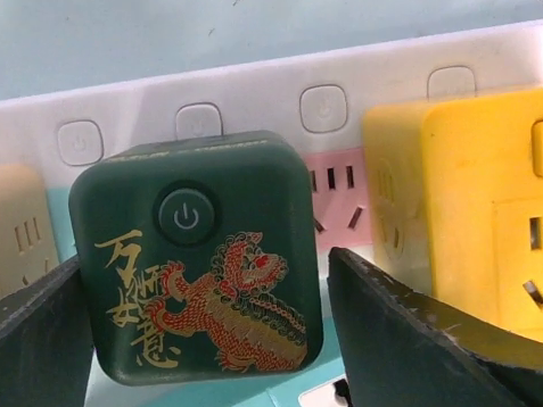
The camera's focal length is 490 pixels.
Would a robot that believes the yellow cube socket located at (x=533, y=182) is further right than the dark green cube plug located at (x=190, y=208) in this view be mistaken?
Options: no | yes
no
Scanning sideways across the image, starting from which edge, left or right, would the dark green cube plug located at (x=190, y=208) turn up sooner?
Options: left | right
left
